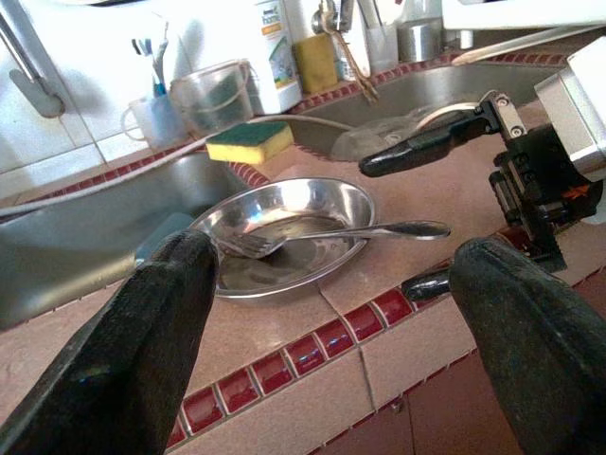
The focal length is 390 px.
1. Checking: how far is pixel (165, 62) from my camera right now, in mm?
The depth of pixel (165, 62) is 636 millimeters.
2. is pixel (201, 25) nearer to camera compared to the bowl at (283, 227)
No.
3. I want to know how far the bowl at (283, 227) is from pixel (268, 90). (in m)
The real-world distance between the bowl at (283, 227) and pixel (268, 90) is approximately 0.383 meters.
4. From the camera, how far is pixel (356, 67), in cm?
Along the camera's viewing axis, pixel (356, 67) is 71.3 centimeters out.
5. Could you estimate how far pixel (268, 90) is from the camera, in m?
The distance from the camera to pixel (268, 90) is 0.631 meters.
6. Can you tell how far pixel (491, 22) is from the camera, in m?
Measured from the camera, pixel (491, 22) is 0.643 meters away.
